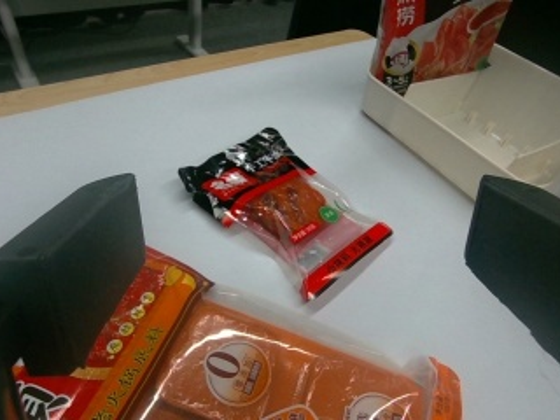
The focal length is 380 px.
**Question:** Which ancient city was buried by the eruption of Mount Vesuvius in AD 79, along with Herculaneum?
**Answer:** Pompeii.

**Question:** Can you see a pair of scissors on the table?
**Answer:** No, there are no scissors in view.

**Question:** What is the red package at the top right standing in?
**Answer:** A cream plastic tray.

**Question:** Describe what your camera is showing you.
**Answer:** Between two dark gripper fingers, a black-and-red food packet with a clear window lies on a white tabletop, with larger red and orange packages in front and a cream tray holding a red package behind.

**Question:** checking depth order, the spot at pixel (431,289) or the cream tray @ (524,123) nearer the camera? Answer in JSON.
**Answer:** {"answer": "spot at pixel (431,289)"}

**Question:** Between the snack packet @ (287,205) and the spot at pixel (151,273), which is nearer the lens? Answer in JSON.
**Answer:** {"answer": "spot at pixel (151,273)"}

